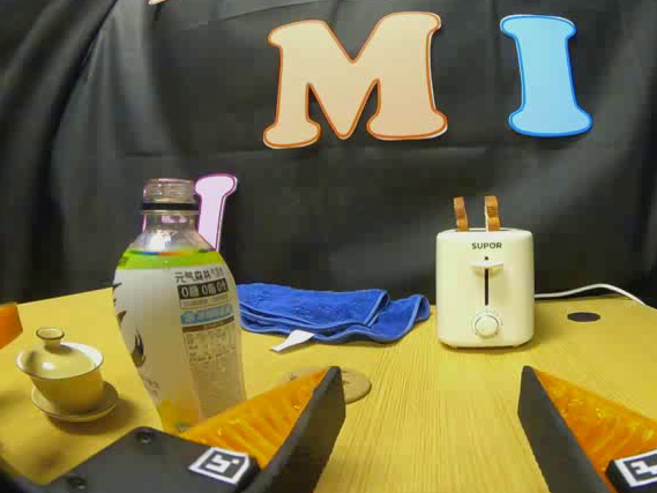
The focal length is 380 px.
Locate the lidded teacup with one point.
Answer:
(65, 372)

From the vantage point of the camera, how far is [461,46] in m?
0.673

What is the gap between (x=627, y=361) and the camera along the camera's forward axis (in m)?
0.313

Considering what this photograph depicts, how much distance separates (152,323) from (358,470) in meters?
0.190

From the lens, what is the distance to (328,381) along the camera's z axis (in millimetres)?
145

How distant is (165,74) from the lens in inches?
36.56

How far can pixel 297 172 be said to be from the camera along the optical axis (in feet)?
2.674

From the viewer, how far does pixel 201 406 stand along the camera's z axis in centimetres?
16.7

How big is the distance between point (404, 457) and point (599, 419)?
19.9 cm

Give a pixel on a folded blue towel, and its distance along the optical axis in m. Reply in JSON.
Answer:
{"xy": [328, 311], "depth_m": 0.620}

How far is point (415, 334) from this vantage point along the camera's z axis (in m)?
0.553

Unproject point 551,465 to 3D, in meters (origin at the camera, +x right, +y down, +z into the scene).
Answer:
(0.064, 0.086, 0.086)

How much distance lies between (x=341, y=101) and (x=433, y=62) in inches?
8.98

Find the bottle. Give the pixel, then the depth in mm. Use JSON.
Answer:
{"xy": [181, 322], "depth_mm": 159}

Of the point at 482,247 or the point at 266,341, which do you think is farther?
the point at 266,341

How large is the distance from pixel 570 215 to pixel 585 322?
0.926 feet

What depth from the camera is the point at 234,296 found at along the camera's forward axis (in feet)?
0.628

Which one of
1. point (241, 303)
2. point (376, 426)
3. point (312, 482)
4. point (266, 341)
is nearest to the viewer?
point (312, 482)

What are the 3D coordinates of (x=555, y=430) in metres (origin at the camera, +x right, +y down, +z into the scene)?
(0.066, 0.071, 0.089)

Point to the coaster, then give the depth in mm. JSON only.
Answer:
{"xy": [353, 386], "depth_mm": 381}

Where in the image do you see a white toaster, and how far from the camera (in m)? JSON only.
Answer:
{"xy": [484, 285], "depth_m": 0.427}

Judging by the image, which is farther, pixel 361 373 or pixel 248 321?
pixel 248 321
